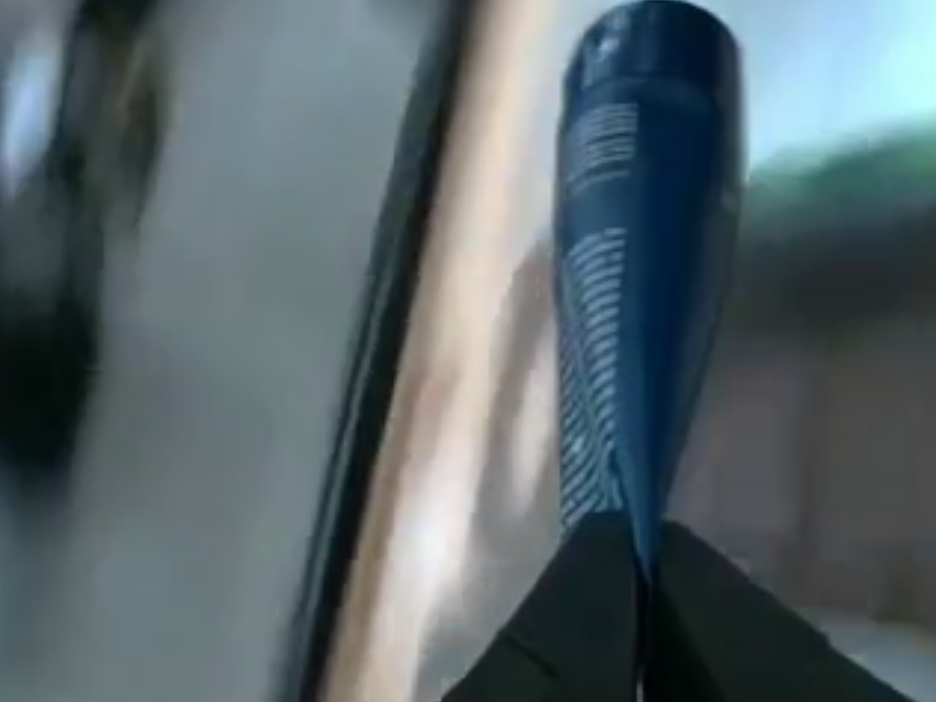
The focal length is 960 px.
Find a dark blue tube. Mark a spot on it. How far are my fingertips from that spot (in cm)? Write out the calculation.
Where the fingertips would meet: at (633, 558), depth ≈ 11.0 cm
Dark blue tube: at (632, 265), depth ≈ 11.5 cm
Ahead = object depth - fingertip depth = 11.5 - 11.0 = 0.5 cm
Right of the fingertips ≈ 0.0 cm
Down from the fingertips ≈ -3.4 cm
Total distance = sqrt(ahead^2 + right^2 + down^2) = sqrt(0.5^2 + 0.0^2 + (-3.4)^2) = 3.4 cm
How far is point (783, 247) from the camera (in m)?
0.38
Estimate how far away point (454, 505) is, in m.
0.45
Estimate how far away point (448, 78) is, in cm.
53.5
